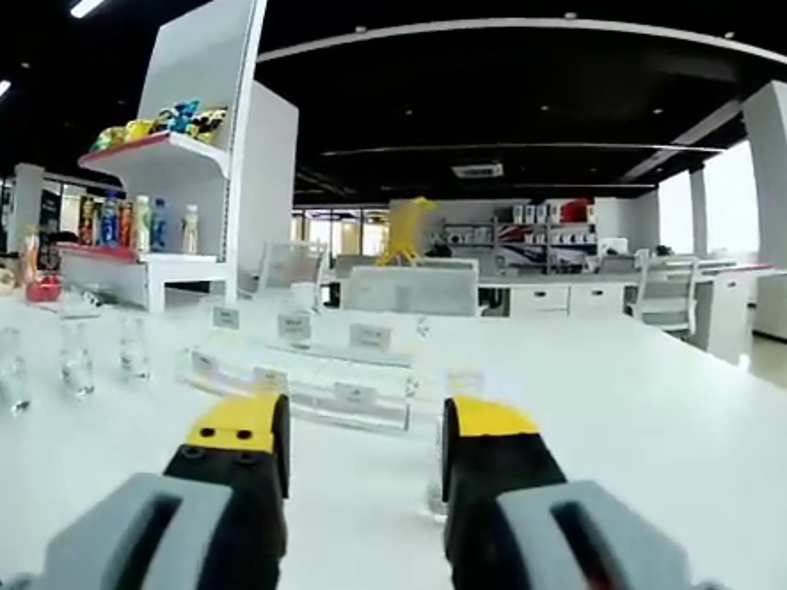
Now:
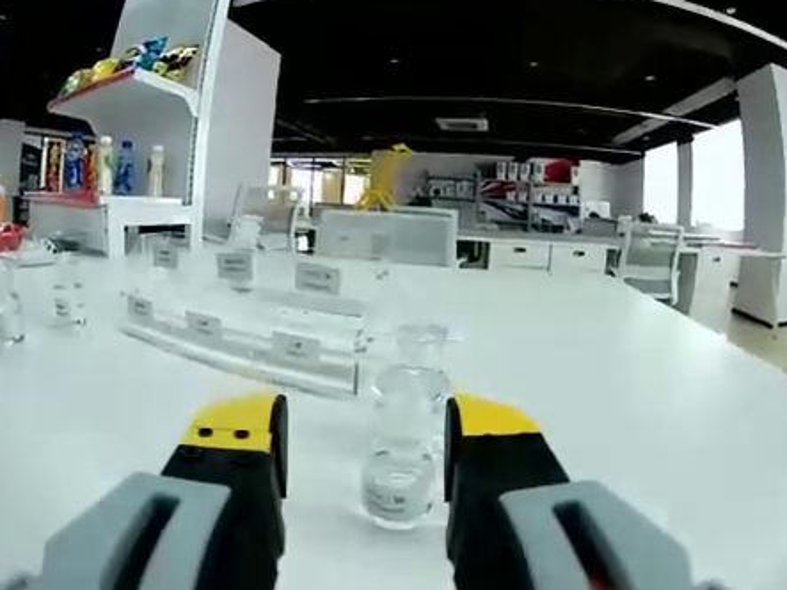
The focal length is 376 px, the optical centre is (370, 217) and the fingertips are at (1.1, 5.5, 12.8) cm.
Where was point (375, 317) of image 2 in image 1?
[420, 367]
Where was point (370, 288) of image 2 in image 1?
[415, 343]
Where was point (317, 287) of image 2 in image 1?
[370, 343]
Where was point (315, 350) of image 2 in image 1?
[372, 397]
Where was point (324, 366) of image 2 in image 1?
[380, 410]
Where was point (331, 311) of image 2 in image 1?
[383, 364]
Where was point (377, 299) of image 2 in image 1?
[421, 352]
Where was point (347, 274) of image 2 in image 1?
[395, 332]
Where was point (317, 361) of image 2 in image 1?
[373, 406]
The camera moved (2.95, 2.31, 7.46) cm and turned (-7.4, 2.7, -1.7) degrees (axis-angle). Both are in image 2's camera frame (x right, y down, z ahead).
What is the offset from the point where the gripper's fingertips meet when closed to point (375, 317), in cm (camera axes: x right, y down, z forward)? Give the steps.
In image 1: (420, 367)
Lens distortion: too large to triangulate
Estimated depth ≈ 36.7 cm
Right of the camera = (x - centre x) * depth / focal length = (375 - 370) * 36.7 / 376 = 0.5 cm
Down from the camera = (y - centre y) * depth / focal length = (317 - 217) * 36.7 / 376 = 9.8 cm
From the fingertips = (right, down, depth) - fingertips = (0.5, 9.8, 36.7) - (1.1, 5.5, 12.8) = (-0.6, 4.3, 23.9) cm
Between the fingers? no
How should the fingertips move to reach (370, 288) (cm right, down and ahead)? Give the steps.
In image 1: (415, 343)
Lens distortion: too large to triangulate
Estimated depth ≈ 37.7 cm
Right of the camera = (x - centre x) * depth / focal length = (370 - 370) * 37.7 / 376 = 0.0 cm
Down from the camera = (y - centre y) * depth / focal length = (288 - 217) * 37.7 / 376 = 7.1 cm
From the fingertips = (right, down, depth) - fingertips = (0.0, 7.1, 37.7) - (1.1, 5.5, 12.8) = (-1.1, 1.6, 24.9) cm
Between the fingers? no
